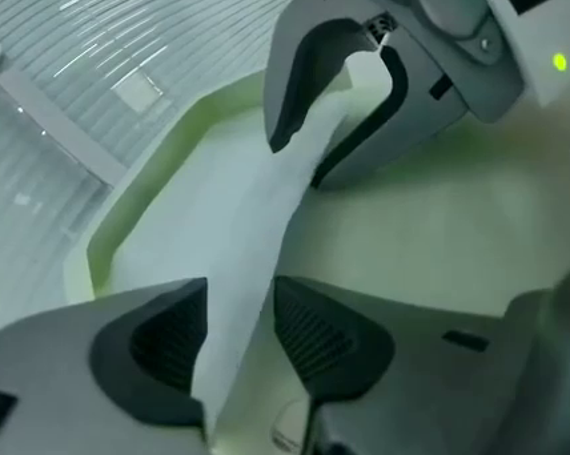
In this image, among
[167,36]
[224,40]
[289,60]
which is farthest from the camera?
[224,40]

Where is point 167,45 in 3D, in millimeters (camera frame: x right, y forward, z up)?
(-178, 198, 286)

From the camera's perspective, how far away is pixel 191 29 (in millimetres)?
217

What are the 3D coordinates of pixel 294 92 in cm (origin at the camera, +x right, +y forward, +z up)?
(0.9, 10.0, 7.7)

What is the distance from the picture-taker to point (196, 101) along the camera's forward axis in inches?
6.75

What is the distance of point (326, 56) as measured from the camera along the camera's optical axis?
0.311 ft

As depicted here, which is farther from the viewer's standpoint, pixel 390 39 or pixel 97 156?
pixel 97 156

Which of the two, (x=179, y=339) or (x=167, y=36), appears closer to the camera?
(x=179, y=339)

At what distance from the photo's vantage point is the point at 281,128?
0.119 meters

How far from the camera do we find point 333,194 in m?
0.136

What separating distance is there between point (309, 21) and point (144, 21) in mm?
319

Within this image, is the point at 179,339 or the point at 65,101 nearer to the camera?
the point at 179,339

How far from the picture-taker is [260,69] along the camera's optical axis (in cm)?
14.8

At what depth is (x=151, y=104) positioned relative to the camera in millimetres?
216

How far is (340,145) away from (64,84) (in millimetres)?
321

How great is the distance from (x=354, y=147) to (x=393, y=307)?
0.270 feet

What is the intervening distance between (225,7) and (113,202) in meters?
0.460

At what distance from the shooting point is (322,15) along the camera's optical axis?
6.2cm

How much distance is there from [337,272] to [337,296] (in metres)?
0.040

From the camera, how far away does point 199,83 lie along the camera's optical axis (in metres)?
0.266

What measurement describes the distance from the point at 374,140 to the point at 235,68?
37.7 centimetres

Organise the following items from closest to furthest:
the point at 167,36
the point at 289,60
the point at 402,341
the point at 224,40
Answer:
the point at 402,341
the point at 289,60
the point at 167,36
the point at 224,40

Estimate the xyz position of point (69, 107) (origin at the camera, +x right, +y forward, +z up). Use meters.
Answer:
(-0.261, 0.128, 0.136)
